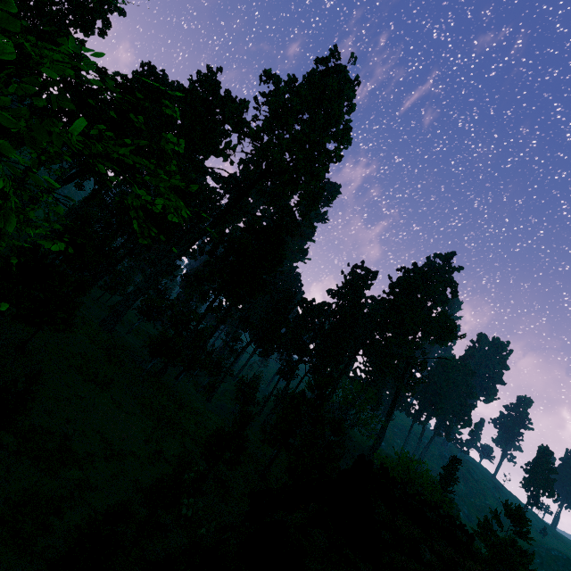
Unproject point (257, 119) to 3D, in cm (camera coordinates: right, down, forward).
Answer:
(-444, -2612, 4506)

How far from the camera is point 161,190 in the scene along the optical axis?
10008mm

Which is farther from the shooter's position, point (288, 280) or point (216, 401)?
point (288, 280)

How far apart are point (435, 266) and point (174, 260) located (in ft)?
193

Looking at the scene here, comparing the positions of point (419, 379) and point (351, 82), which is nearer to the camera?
point (351, 82)

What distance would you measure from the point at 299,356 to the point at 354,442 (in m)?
33.6

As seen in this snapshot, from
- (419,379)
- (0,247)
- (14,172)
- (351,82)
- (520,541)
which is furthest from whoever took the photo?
(520,541)

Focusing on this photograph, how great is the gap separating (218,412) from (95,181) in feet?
126

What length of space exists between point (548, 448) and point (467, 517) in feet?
96.9

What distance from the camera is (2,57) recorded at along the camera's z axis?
3238 millimetres

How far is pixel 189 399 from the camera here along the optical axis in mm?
37062

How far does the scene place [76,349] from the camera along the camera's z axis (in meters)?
25.6

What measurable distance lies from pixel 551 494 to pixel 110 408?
348 feet

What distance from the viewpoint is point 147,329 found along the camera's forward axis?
187 ft

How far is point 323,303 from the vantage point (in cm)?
5653

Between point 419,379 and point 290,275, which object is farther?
point 290,275

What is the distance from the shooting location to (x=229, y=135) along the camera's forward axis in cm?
4628

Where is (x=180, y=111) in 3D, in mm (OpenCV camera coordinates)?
(-15032, -25010, 40938)

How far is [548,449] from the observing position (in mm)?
78938

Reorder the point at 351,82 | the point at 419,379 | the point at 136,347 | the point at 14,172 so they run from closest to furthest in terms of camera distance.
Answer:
the point at 14,172
the point at 136,347
the point at 351,82
the point at 419,379

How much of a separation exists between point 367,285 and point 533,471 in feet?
242

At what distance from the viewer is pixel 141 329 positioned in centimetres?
5312

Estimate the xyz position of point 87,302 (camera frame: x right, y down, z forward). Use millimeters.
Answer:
(-28142, 2350, 40656)
